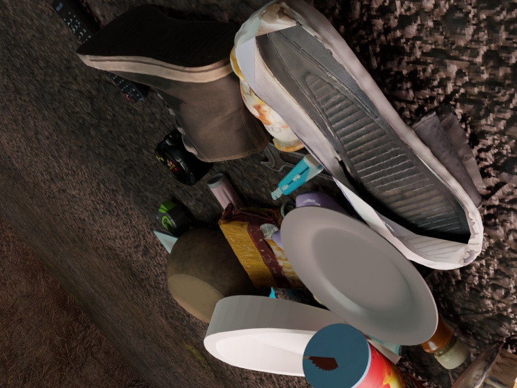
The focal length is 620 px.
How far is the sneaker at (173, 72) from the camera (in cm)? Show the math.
Edge pixels: (117, 16), (269, 142)
True size across the view ≈ 20.1 cm
Size in pixels = √((269 - 117)² + (142 - 16)²) = 197 px
Distance from the camera = focal length · true size / size in pixels = 620 · 20.1 / 197 = 63.3 cm
